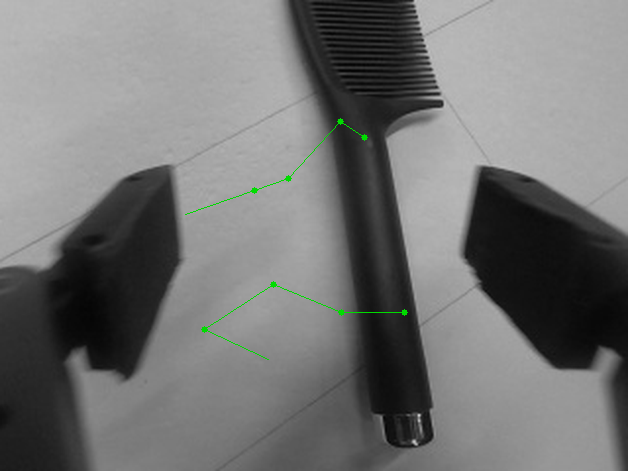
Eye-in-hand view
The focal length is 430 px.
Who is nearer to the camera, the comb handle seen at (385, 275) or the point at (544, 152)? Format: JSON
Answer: {"result": "comb handle seen at (385, 275)"}
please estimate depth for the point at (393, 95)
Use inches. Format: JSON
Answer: {"result_in": 6.3}
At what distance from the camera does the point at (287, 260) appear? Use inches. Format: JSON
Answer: {"result_in": 5.8}
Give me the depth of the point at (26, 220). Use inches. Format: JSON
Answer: {"result_in": 5.3}
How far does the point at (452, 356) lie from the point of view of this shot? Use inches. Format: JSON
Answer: {"result_in": 5.9}
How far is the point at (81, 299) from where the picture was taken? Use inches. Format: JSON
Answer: {"result_in": 2.9}
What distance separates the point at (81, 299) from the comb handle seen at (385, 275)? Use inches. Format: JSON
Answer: {"result_in": 3.7}
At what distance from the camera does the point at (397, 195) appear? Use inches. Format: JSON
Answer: {"result_in": 6.3}
